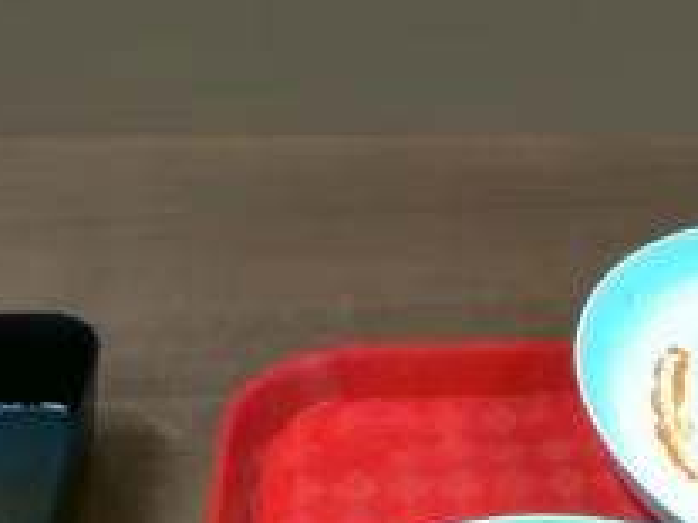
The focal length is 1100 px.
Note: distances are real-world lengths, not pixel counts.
Tell me the distance between the spot at x=436, y=315 and the spot at x=177, y=484. Roughly is fine.
=> about 14 centimetres
Does this frame include the tray?
=> yes
